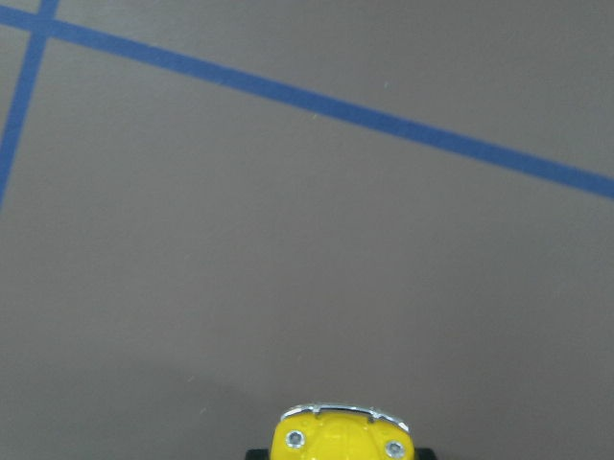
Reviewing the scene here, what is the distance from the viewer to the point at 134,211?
0.23 m

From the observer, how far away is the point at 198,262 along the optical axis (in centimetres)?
23.2

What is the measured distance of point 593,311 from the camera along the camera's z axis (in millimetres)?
221

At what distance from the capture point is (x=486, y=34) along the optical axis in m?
0.23

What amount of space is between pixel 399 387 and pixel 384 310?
4.0 centimetres

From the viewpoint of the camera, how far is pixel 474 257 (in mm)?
226

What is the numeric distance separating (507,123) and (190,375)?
207mm

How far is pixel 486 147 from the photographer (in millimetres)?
225

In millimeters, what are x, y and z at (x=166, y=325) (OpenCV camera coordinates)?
(-73, 49, 231)

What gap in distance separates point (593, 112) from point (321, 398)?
0.653 ft

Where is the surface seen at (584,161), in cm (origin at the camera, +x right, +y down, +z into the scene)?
(13.9, -3.5, 22.2)

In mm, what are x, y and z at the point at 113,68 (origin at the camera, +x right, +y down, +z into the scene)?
(-101, -85, 232)

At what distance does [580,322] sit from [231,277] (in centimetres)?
17.7

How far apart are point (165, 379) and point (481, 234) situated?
0.18 meters

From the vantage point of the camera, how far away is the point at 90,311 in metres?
0.23

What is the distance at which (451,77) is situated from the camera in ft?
0.74

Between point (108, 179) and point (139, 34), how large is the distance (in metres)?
0.08

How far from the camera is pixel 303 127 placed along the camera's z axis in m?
0.23
